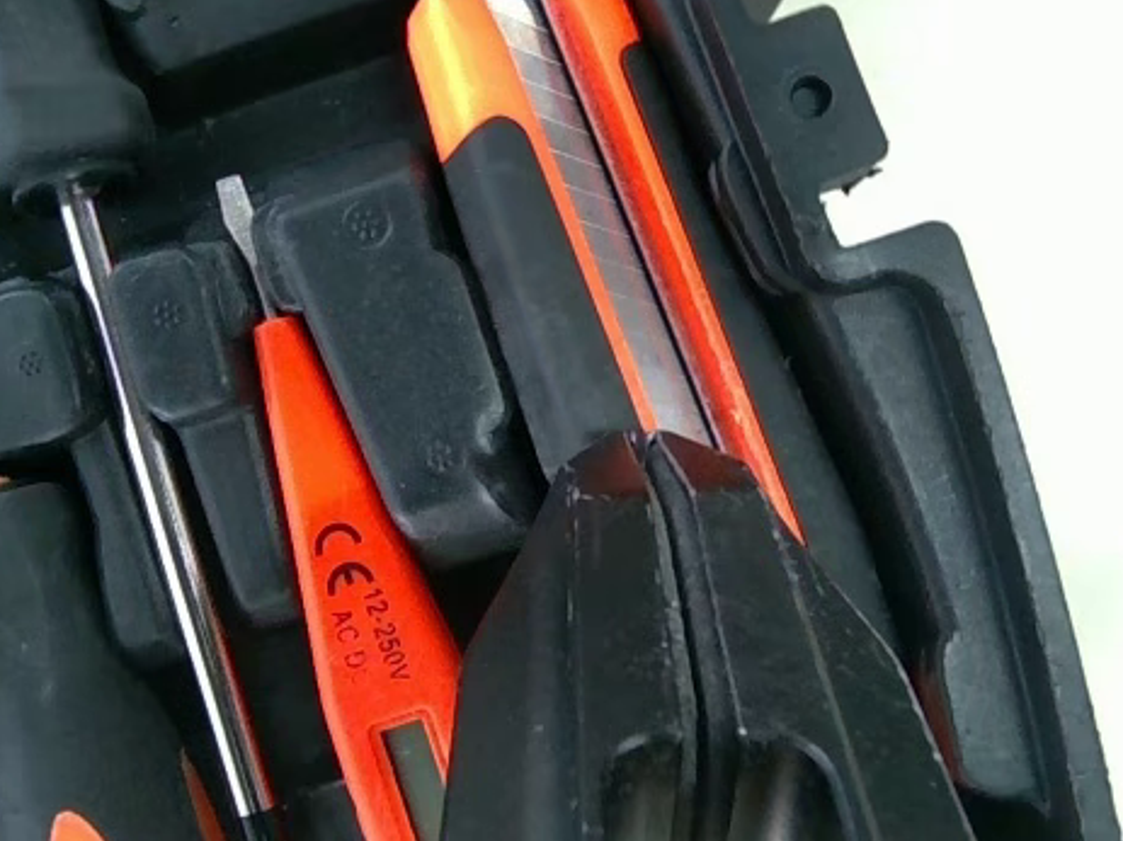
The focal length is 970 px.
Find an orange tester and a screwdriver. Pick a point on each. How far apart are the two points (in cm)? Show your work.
Orange tester: pixel (352, 607), depth ≈ 10.9 cm
Screwdriver: pixel (8, 52), depth ≈ 10.9 cm
Offset in the image plane ≈ 7.5 cm
Depth offset = 10.9 - 10.9 = 0.0 cm
Total distance = sqrt(offset in the image plane^2 + depth offset^2) = sqrt(7.5^2 + 0.0^2) = 7.5 cm
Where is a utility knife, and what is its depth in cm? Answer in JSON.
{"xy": [517, 175], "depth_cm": 10.7}
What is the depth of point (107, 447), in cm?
11.2
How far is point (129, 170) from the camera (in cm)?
11.7
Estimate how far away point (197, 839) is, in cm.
10.8
